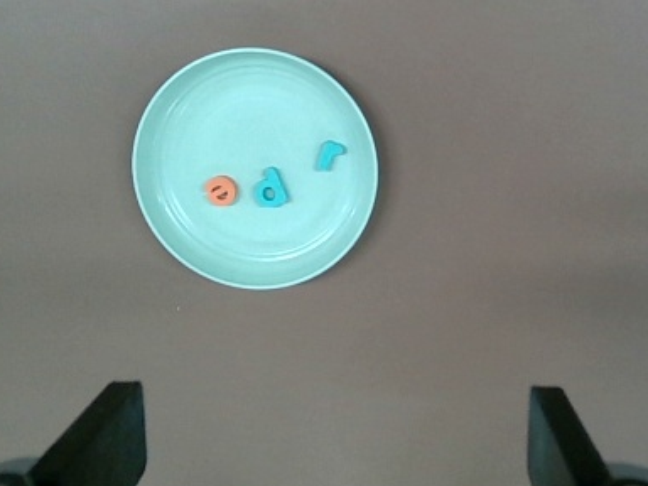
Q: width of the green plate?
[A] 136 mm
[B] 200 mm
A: B
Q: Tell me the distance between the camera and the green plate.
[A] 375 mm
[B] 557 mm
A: B
